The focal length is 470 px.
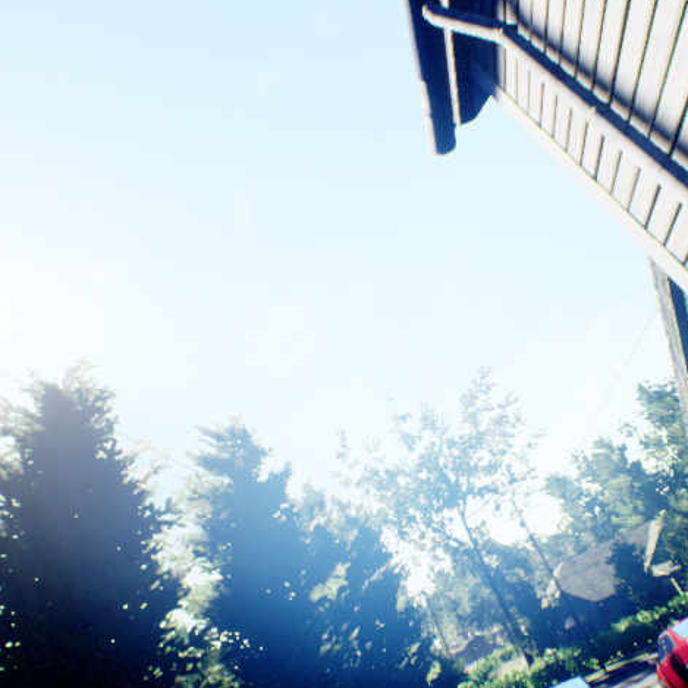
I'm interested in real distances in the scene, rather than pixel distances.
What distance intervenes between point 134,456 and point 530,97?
21.3 ft

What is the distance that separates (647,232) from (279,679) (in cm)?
1002

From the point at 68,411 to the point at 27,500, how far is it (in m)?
1.46

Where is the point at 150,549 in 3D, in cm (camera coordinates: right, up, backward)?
(-255, -277, -627)

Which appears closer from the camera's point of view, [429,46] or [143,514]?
[429,46]

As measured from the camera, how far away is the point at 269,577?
10444 millimetres

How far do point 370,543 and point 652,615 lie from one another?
76.5ft

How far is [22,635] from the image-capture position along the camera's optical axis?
517cm

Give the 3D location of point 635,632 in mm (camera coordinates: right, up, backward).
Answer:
(19813, -19619, -28348)

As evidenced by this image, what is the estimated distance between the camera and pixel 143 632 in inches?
211

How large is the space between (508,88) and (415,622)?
21377mm

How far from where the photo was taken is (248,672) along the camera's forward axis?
9.11m

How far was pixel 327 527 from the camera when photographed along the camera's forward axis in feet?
55.8

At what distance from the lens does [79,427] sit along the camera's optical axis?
22.0 ft

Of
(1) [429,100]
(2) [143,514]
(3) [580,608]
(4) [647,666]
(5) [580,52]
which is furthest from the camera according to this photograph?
(3) [580,608]

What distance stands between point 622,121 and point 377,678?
15.5 metres

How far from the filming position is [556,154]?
330cm

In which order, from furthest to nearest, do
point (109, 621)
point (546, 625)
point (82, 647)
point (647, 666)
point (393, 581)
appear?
point (546, 625), point (647, 666), point (393, 581), point (109, 621), point (82, 647)

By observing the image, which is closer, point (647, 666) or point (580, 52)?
point (580, 52)

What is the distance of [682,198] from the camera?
2.14 meters

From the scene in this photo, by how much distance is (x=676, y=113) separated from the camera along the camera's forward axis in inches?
85.3

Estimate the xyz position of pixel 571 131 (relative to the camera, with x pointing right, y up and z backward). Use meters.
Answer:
(1.48, 1.35, -3.05)

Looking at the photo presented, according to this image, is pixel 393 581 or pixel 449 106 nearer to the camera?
pixel 449 106
